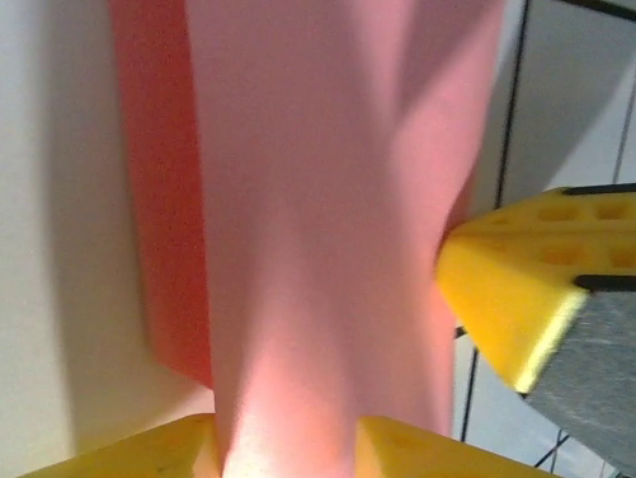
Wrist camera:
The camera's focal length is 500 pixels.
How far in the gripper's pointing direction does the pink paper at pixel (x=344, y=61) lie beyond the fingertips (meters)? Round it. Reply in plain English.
0.04 m more.
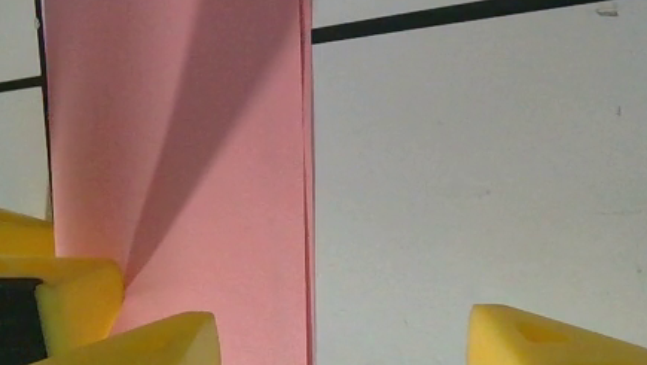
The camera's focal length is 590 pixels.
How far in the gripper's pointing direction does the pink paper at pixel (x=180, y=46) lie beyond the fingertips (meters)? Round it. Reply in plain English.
0.10 m more.
